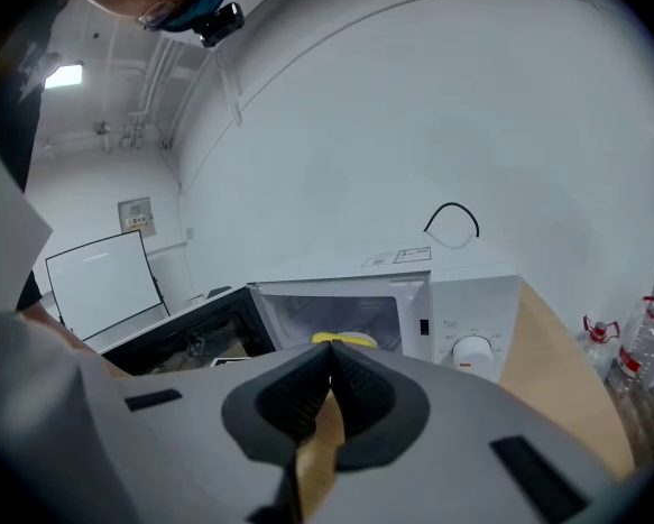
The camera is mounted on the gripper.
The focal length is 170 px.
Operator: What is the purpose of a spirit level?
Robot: A spirit level is used to check whether a surface is perfectly horizontal or vertical.
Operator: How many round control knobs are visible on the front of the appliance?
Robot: One knob.
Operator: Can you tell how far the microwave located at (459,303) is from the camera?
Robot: 11.7 centimeters
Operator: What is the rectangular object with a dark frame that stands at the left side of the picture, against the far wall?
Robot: It appears to be a whiteboard.
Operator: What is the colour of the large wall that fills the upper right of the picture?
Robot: The wall is white.
